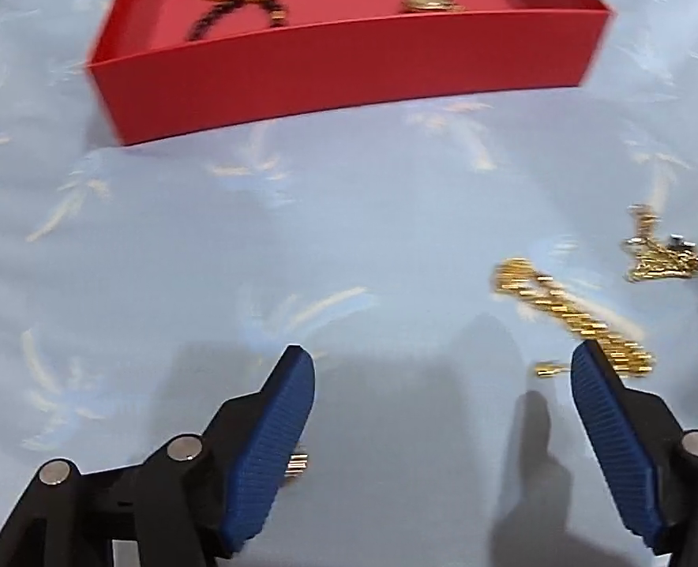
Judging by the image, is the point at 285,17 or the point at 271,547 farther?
the point at 285,17

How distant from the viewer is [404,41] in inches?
7.18

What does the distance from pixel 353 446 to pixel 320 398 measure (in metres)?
0.017

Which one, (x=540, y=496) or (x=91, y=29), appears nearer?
(x=540, y=496)

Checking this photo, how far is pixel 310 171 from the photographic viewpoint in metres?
0.190

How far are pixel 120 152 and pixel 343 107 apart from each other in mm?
108

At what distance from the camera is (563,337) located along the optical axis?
14.3 centimetres

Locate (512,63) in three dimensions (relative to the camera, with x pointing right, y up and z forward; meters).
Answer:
(0.075, 0.103, 0.200)

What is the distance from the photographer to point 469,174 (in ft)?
0.609

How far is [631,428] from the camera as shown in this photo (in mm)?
76

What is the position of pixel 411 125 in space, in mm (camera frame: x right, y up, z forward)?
(27, 69, 204)

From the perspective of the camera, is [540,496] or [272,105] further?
[272,105]

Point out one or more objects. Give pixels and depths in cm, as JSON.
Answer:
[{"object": "blue cloth", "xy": [203, 246], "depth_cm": 17.1}, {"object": "red tray", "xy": [353, 80], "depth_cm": 19.8}]

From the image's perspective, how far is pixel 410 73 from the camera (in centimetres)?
19.9

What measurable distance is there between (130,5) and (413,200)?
0.622 ft

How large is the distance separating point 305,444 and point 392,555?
3.8cm

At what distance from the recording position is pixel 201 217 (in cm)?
17.9

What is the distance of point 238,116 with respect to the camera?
0.206 metres
